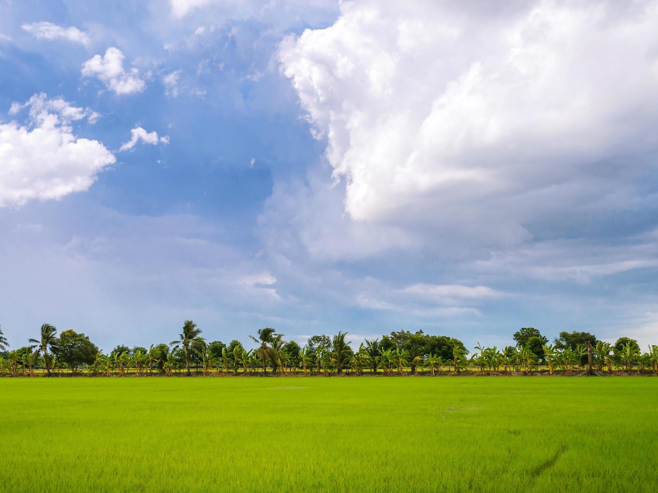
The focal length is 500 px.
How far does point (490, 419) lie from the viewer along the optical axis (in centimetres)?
1678

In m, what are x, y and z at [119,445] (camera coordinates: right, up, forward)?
(-5.01, -4.80, 11.23)

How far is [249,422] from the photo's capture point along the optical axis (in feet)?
52.6

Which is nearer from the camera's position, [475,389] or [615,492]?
[615,492]

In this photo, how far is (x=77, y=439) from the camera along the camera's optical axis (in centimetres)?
1214

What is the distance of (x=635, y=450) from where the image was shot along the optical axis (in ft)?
35.0

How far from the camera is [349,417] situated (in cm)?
1789

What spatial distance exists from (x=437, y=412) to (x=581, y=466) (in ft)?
34.9

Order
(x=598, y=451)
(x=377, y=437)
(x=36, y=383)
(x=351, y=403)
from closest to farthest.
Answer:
1. (x=598, y=451)
2. (x=377, y=437)
3. (x=351, y=403)
4. (x=36, y=383)

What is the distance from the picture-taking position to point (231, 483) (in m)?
7.39

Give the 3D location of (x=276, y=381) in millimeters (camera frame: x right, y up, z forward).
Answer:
(-6269, -16008, 56430)

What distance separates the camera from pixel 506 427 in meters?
14.8

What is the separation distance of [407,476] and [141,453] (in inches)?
223

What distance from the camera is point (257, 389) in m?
38.8

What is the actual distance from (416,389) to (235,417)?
2214 cm

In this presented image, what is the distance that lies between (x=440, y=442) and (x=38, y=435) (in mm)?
10633

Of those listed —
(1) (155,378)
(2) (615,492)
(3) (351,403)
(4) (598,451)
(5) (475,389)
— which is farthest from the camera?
(1) (155,378)

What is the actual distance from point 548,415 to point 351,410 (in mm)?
7331

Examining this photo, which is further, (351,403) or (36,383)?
(36,383)

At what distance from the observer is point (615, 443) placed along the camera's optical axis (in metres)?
11.7

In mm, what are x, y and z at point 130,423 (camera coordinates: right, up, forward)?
(-6705, -6030, 15916)

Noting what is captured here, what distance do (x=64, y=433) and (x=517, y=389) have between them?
31.7m

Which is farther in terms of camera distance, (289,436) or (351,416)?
(351,416)
